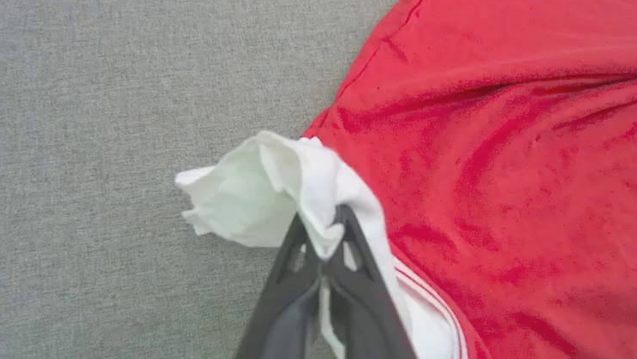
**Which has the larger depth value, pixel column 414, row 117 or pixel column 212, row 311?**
Pixel column 414, row 117 is the farther one.

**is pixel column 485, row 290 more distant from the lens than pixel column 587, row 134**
no

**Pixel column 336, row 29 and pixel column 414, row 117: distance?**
Roughly 70 mm in a straight line.

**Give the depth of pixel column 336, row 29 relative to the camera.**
Looks like 243 mm.

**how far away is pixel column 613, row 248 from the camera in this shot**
Maybe 206 mm.

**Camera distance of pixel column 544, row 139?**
Estimated at 228 mm.

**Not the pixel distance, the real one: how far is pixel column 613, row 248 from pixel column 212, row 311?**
Best guess: 196 mm.

